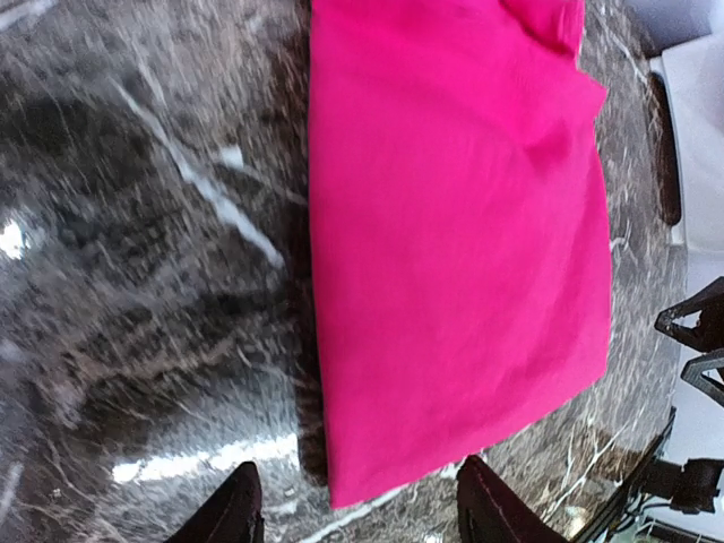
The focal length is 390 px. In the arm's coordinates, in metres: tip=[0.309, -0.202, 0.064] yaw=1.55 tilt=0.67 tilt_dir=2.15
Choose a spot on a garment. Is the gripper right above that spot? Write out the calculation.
Garment: pixel (460, 257)
Going straight down, the gripper lands at: (281, 411)
Error right in the image: about 0.073 m
Error up in the image: about 0.057 m
Image right, in the arm's axes = (cos(yaw), sin(yaw)) = (cos(1.55), sin(1.55)) = (0.021, 1.000)
Image up, in the arm's axes = (-sin(yaw), cos(yaw)) = (-1.000, 0.021)
Move = error right * image right + error up * image up = 0.073 * (0.021, 1.000) + 0.057 * (-1.000, 0.021) = (-0.055, 0.074) m
New position = tip + move = (0.309, -0.202) + (-0.055, 0.074) = (0.254, -0.128) m
Distance to move = sqrt((-0.055)^2 + 0.074^2) = 0.092 m
Lined up (within 0.02 m)? 0.092 >= 0.02, so no
